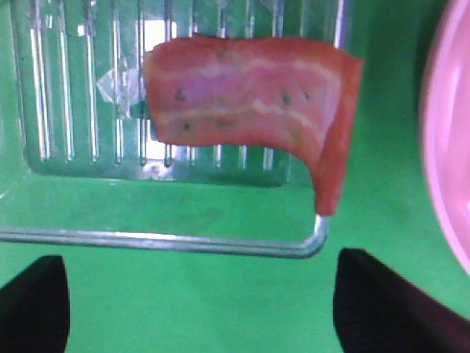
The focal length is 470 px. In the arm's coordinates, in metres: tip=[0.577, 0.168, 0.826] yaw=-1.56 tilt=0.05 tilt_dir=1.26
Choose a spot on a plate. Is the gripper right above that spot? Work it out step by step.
Plate: pixel (465, 77)
Going straight down, the gripper lands at: (205, 162)
Offset right in the image ≈ 0.099 m
Offset up in the image ≈ 0.041 m
Image right, in the arm's axes = (cos(yaw), sin(yaw)) = (cos(-1.56), sin(-1.56)) = (0.011, -1.000)
Image up, in the arm's axes = (-sin(yaw), cos(yaw)) = (1.000, 0.011)
Move = offset right * image right + offset up * image up = 0.099 * (0.011, -1.000) + 0.041 * (1.000, 0.011) = (0.042, -0.099) m
New position = tip + move = (0.577, 0.168) + (0.042, -0.099) = (0.619, 0.069) m
Length of the move = sqrt(0.042^2 + (-0.099)^2) = 0.108 m
Lined up (within 0.02 m)? 0.108 >= 0.02, so no
